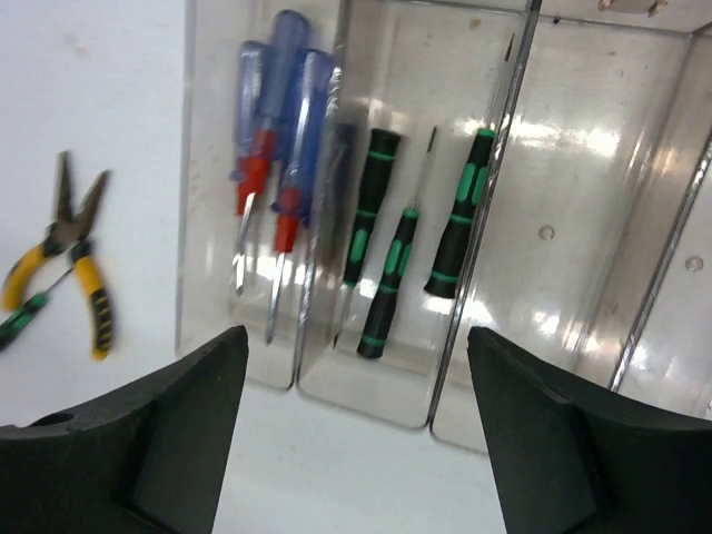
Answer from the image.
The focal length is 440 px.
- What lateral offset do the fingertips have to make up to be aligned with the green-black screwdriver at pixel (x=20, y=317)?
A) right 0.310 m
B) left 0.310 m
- B) left 0.310 m
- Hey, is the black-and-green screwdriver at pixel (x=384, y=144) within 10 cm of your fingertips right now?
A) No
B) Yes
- A) No
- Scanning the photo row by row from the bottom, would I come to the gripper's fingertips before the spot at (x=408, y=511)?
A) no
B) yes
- A) no
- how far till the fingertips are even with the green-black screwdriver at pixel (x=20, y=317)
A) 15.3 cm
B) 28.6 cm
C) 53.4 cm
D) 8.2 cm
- A) 15.3 cm
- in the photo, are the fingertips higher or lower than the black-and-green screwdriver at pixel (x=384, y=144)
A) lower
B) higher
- A) lower
